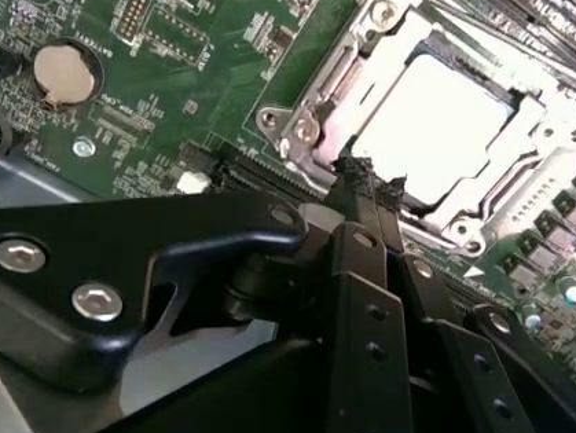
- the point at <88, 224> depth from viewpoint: 8.7 cm
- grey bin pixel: can't see any grey bin
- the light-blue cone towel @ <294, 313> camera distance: not in the image
